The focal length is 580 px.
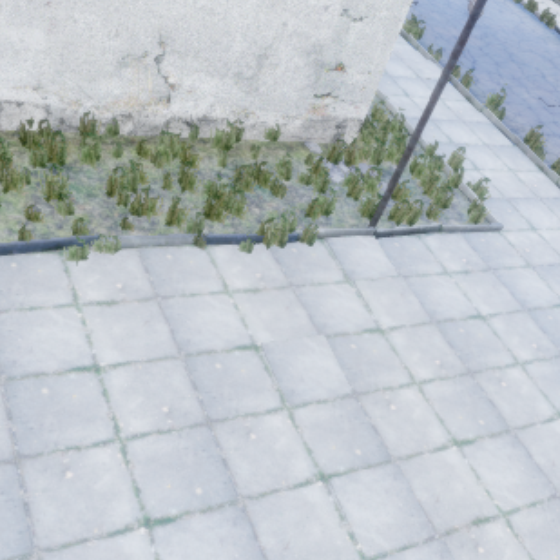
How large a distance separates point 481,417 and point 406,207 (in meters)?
4.16

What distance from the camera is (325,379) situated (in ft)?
23.9

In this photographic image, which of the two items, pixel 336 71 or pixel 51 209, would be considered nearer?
pixel 51 209

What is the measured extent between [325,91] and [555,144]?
7542mm

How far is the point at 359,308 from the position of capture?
8.58m

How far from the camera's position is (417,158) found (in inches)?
472

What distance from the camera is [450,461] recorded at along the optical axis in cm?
686

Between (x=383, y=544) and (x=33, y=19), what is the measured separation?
8.14 m

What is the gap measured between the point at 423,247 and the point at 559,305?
8.38 ft

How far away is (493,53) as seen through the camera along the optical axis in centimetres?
1983

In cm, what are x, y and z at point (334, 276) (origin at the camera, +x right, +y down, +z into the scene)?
(82, 2, 899)

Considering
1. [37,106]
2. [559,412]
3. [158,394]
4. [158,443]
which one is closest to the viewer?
[158,443]

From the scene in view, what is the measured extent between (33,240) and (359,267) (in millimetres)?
4726

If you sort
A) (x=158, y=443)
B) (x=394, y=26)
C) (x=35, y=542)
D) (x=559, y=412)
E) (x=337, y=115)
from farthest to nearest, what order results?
(x=337, y=115)
(x=394, y=26)
(x=559, y=412)
(x=158, y=443)
(x=35, y=542)

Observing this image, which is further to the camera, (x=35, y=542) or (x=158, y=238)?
(x=158, y=238)

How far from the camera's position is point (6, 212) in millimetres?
7971

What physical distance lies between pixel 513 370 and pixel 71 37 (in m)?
7.92

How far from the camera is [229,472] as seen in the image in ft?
19.3

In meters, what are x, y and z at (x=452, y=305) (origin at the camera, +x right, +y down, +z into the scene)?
(2.71, 0.47, 9.31)

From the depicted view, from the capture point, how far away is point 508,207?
1239 centimetres

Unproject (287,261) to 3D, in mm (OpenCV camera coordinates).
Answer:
(101, -192, 8922)

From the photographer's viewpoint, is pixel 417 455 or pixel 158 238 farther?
pixel 158 238

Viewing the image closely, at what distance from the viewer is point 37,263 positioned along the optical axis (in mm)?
7420
